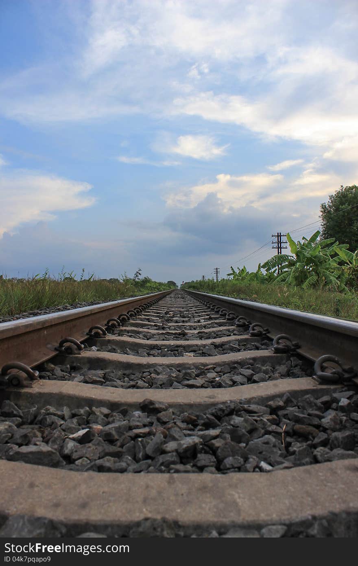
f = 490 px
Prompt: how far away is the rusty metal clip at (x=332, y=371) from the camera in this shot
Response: 1.32 meters

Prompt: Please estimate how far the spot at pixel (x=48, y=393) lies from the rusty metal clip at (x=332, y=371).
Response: 0.74 meters

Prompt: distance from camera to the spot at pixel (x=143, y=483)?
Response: 0.85 meters

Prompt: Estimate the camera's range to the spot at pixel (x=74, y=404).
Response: 1.21 meters

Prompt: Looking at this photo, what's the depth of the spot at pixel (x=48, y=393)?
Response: 1.22 meters

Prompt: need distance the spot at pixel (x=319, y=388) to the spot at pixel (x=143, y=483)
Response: 0.59 meters

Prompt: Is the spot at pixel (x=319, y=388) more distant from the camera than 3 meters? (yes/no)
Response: no

